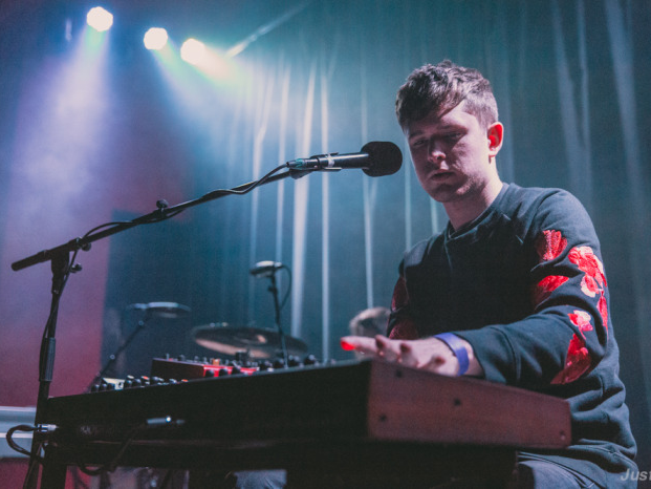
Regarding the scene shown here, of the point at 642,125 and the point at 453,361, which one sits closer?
the point at 453,361

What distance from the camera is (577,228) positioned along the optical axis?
57.2 inches

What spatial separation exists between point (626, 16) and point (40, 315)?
16.6 feet

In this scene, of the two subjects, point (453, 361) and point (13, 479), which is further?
point (13, 479)

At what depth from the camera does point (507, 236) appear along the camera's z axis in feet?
5.61

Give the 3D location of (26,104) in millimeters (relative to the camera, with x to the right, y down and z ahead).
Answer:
(-2712, -1271, 5294)

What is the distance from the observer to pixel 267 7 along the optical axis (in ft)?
21.4

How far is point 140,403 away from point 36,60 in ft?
17.1

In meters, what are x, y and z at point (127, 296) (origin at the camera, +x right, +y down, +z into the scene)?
(-1.94, 0.51, 5.69)

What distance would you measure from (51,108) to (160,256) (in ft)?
5.70

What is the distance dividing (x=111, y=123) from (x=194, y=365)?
486 cm

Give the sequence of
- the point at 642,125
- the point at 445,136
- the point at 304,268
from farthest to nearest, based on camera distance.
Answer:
the point at 304,268
the point at 642,125
the point at 445,136

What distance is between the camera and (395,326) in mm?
2042

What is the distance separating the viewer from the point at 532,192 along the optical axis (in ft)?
5.66

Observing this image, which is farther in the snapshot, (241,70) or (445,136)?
(241,70)

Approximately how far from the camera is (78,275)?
540 centimetres

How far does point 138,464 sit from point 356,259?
362 centimetres

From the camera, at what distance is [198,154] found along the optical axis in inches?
263

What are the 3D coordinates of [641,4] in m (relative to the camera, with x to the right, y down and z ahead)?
(1.96, -1.49, 3.54)

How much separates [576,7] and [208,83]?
421 cm

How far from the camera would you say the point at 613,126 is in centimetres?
351

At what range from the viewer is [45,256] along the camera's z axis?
211cm

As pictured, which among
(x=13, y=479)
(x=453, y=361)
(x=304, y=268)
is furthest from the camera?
(x=304, y=268)
